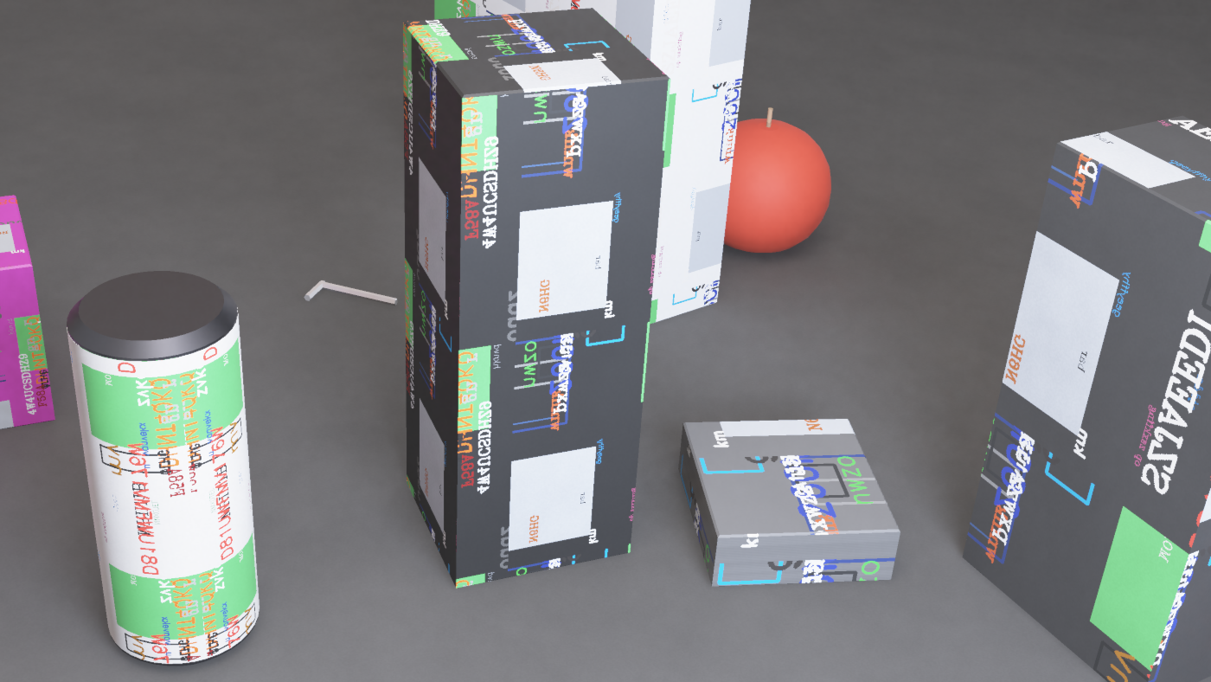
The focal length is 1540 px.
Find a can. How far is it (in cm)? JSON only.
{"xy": [167, 463], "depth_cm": 49.5}
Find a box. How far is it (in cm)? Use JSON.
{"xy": [785, 503], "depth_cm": 60.5}
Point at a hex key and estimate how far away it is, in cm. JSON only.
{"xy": [350, 292], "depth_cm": 77.3}
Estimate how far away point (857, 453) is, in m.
0.638
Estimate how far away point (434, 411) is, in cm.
57.9
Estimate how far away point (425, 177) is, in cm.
54.2
